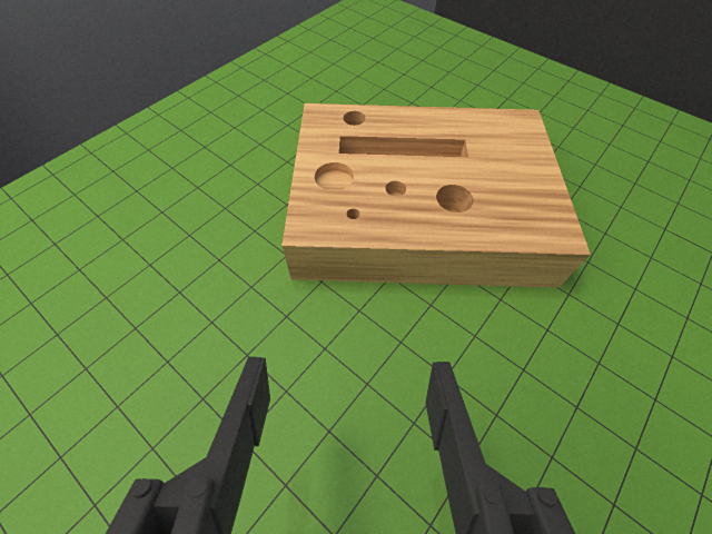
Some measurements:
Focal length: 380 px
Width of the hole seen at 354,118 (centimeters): 1.8 cm
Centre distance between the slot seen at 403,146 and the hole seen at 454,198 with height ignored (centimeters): 6.2 cm
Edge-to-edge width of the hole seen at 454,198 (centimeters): 2.6 cm
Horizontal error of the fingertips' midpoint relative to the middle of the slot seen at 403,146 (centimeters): 19.3 cm
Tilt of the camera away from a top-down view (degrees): 32°
